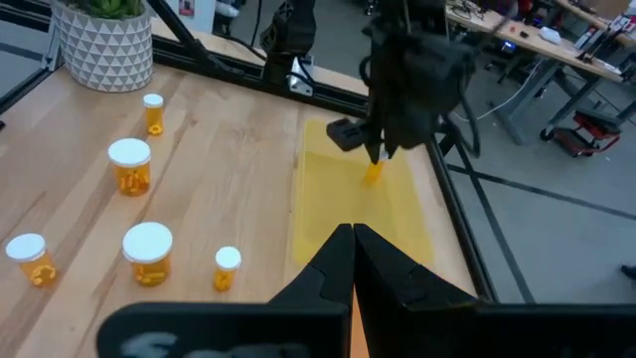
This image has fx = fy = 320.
Q1. Out of point (x=563, y=137) and point (x=546, y=51), which is closer in?
A1. point (x=546, y=51)

Q2. Depth-wise, how much farther is point (x=387, y=64) than point (x=100, y=277)? Answer in cm.
A2. 5.2cm

Q3. Point (x=439, y=160) — depth? Answer in cm.
A3. 68.0cm

Q4. Does the gap between the lens and point (x=110, y=293) exceed 77cm?
A4. no

Q5. Are the camera and point (x=268, y=180) separated by more than 36cm?
A5. yes

Q6. Determine the distance from point (x=110, y=293) to point (x=268, y=180). Answer in cm.
A6. 25.6cm

Q7. Next, the distance between point (x=546, y=51) and point (x=100, y=277). Answer in cm.
A7. 287.8cm

Q8. Measure how far point (x=563, y=137) and point (x=387, y=64) are from each other. Answer in cm.
A8. 353.3cm

